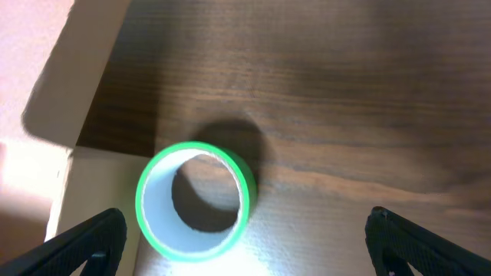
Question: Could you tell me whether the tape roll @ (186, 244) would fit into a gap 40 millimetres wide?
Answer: No.

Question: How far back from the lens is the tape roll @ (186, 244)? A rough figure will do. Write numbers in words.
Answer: One hundred ninety-eight millimetres.

